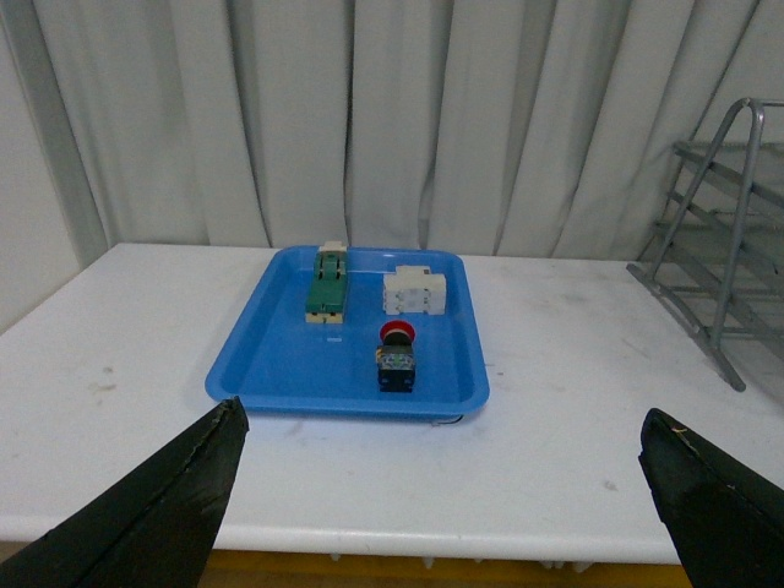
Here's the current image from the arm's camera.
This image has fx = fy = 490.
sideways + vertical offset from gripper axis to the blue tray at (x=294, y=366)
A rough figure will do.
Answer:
0.11 m left / 0.25 m down
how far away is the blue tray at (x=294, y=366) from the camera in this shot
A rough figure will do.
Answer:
0.53 m
